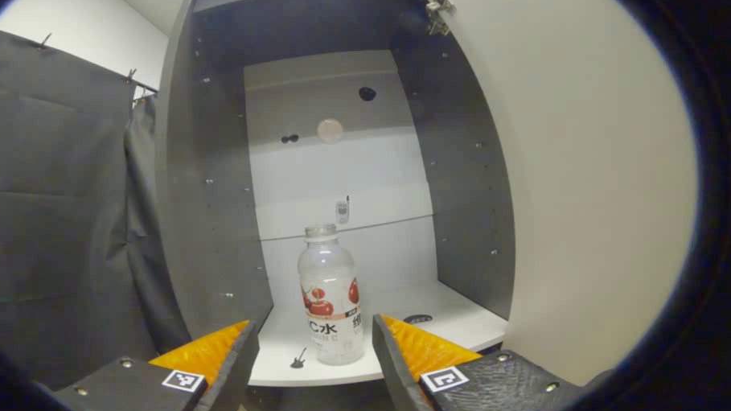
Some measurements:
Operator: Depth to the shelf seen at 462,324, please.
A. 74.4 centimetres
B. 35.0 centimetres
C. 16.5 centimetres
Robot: B.
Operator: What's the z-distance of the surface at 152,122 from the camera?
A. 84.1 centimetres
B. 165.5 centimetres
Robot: A.
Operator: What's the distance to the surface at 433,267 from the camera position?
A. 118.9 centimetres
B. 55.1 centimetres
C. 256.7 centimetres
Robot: B.
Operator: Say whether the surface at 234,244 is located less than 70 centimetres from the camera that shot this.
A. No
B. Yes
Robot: B.
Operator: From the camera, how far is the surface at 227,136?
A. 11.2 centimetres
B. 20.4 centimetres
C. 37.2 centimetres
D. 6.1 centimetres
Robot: C.
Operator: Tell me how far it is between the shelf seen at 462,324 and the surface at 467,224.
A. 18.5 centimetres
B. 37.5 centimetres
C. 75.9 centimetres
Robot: A.
